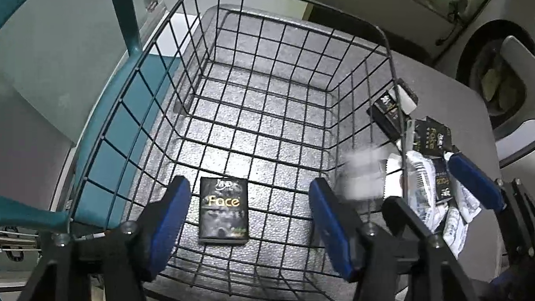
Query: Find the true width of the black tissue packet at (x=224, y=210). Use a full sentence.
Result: The physical width of the black tissue packet at (x=224, y=210) comes out to 4.5 cm.
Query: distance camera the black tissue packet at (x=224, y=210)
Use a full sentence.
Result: The distance from the camera to the black tissue packet at (x=224, y=210) is 20.7 cm.
